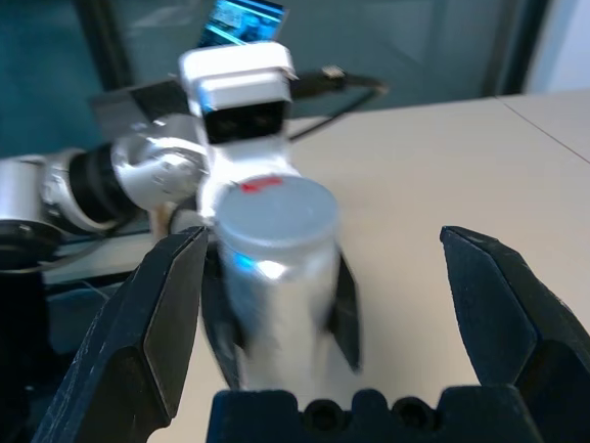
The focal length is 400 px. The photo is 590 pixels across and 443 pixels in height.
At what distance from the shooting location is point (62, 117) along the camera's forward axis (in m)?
1.35

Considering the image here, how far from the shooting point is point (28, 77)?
4.114 feet

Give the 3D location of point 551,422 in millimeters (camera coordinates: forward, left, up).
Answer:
(76, -49, -38)

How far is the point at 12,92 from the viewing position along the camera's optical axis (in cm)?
127.4

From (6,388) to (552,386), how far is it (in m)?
1.15

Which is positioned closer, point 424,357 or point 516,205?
point 424,357

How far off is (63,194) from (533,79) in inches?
68.18

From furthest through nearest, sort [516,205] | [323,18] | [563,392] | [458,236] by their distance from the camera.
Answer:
1. [323,18]
2. [516,205]
3. [458,236]
4. [563,392]

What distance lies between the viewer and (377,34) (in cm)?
133.5

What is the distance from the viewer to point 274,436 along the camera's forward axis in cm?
5.7

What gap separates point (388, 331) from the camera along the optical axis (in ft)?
1.20

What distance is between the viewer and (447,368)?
0.34 meters

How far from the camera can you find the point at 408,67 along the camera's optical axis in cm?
143.8

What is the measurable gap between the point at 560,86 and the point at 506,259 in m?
1.76

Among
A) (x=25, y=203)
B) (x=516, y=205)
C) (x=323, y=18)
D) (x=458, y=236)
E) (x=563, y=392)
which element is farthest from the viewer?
(x=323, y=18)

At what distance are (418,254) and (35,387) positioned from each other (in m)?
1.27

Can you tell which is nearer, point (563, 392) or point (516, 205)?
point (563, 392)

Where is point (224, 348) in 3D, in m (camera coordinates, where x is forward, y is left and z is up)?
(0.184, 0.032, -0.058)

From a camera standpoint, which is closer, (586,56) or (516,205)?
(516,205)

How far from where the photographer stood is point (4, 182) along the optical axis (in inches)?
11.60

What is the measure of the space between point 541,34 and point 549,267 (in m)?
1.39

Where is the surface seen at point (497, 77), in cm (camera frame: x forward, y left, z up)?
(154.5, -78.5, 56.0)

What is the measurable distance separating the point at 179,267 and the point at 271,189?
78 mm
